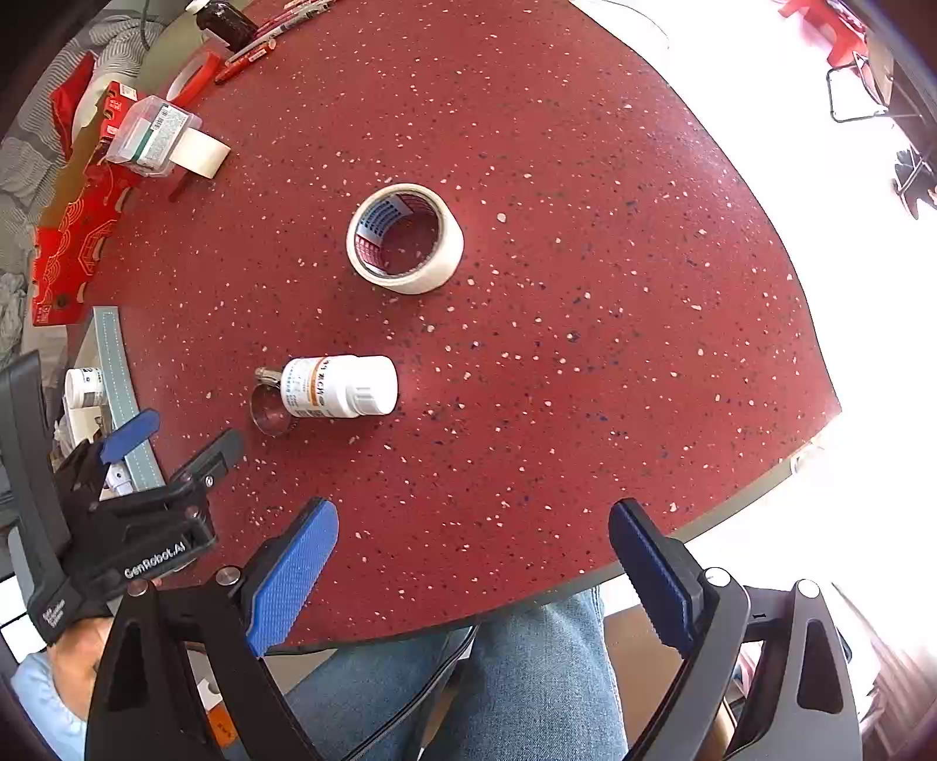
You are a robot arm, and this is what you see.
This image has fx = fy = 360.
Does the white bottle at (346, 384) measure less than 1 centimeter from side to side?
no
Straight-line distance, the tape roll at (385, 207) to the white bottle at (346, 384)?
approx. 9.2 centimeters
